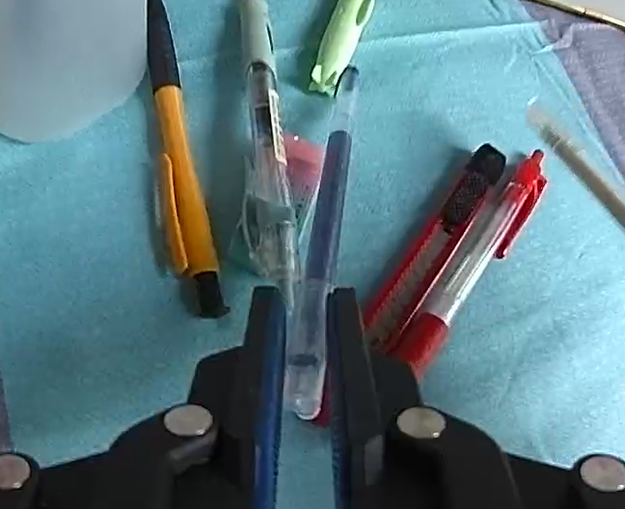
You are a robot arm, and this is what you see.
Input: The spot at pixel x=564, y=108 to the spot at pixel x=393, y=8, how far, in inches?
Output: approx 3.6 in
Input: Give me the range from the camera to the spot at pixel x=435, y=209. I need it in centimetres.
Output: Maybe 21.1 cm.
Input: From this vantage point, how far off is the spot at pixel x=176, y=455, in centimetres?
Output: Close to 7.8 cm.
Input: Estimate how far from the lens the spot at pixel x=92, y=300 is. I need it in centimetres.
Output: 17.1 cm or so.
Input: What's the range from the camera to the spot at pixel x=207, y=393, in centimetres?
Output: Depth: 9.6 cm.
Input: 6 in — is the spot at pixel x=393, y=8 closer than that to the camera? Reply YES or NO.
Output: NO
